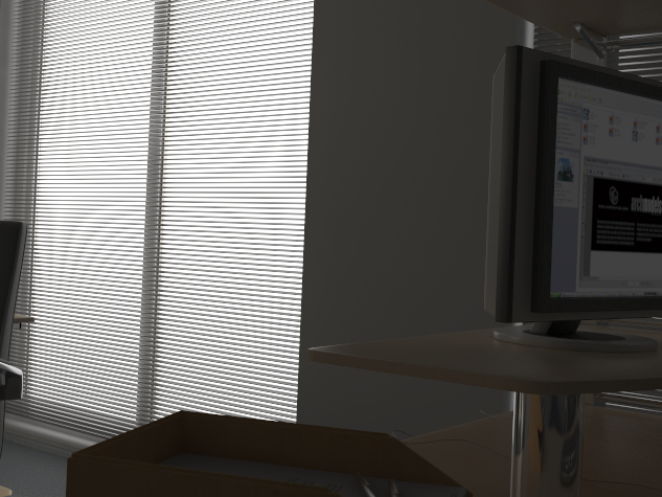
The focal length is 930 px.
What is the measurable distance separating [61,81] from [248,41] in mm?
1232

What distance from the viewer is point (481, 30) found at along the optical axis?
298cm

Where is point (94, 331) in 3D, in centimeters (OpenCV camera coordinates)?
(-108, 38, 418)

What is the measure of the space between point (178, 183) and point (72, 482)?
3160mm

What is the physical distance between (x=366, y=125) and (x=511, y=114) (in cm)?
198

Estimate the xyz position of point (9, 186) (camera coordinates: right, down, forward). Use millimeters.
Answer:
(-1643, -315, 4646)

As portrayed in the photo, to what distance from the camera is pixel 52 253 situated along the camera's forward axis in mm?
4367

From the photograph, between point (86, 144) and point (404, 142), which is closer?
point (404, 142)

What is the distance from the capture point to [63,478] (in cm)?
379

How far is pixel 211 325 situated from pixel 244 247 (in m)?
0.36

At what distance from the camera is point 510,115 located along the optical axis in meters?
1.27

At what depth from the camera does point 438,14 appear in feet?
10.1

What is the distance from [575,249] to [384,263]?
6.05 ft

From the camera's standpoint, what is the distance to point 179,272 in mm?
3861

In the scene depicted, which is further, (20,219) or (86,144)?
(20,219)

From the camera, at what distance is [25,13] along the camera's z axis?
4.52 metres

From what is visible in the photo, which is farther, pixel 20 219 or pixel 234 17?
pixel 20 219

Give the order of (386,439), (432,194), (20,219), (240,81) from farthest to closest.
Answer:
1. (20,219)
2. (240,81)
3. (432,194)
4. (386,439)

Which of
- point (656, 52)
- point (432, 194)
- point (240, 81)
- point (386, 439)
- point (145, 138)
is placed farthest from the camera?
point (145, 138)

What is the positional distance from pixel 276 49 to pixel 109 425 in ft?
5.95

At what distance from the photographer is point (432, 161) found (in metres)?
3.08

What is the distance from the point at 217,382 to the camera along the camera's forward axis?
146 inches

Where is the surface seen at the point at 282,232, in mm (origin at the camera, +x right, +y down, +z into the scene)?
(-192, -63, 3682)
